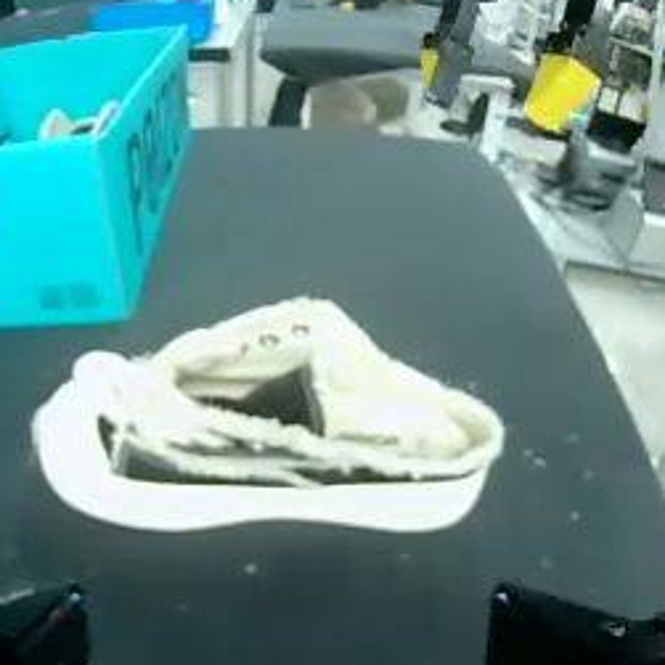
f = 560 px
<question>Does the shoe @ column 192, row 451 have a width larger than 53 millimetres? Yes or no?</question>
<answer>Yes</answer>
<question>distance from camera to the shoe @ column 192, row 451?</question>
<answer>Close to 27.5 centimetres.</answer>
